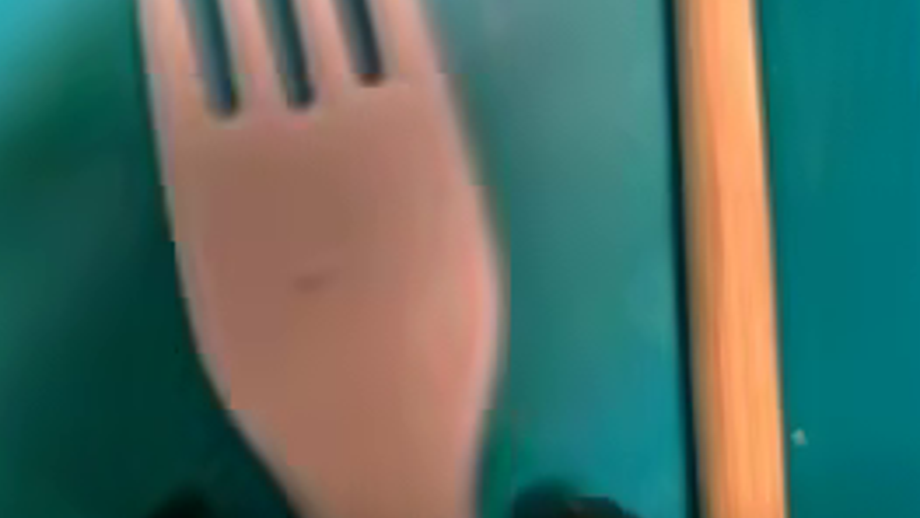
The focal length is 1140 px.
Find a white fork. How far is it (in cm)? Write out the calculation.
Location: (323, 201)
Edges: (192, 327), (496, 259)
Apparent size = sqrt((496 - 192)**2 + (327 - 259)**2) = 312 px
Physical size ~ 2.5 cm
Distance = focal length * physical size / apparent size = 1140 * 2.5 / 312 = 9.1 cm
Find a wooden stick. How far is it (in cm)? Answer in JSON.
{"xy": [722, 92], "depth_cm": 9.9}
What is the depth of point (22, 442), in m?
0.098
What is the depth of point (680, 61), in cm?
10.1
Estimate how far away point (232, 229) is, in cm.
9.1
